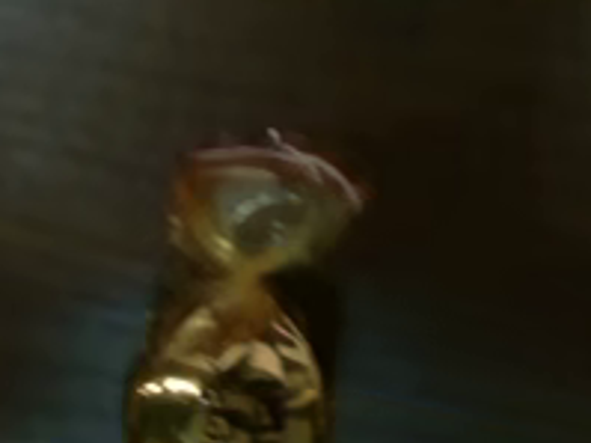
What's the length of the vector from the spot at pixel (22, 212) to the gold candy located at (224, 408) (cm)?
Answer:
Roughly 3.1 cm.
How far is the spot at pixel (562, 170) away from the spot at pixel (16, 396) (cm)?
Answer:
Roughly 6.5 cm.
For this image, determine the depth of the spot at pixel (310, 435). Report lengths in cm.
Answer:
Roughly 9.6 cm.
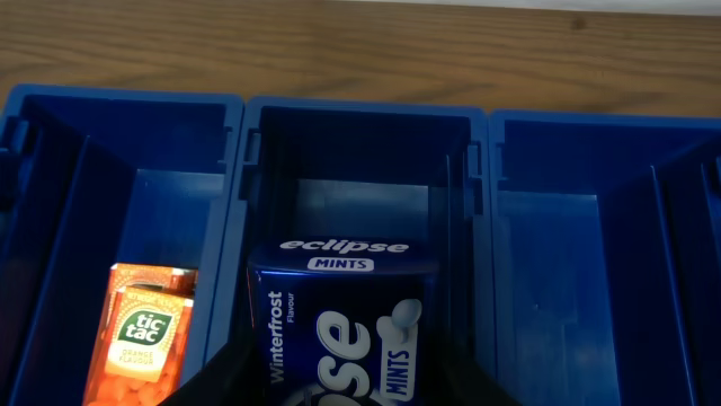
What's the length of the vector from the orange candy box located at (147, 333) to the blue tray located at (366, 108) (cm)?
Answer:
Roughly 13.7 cm.
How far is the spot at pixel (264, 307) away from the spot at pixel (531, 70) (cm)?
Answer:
Roughly 25.7 cm.
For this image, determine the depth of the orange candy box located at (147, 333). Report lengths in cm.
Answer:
Roughly 16.1 cm.
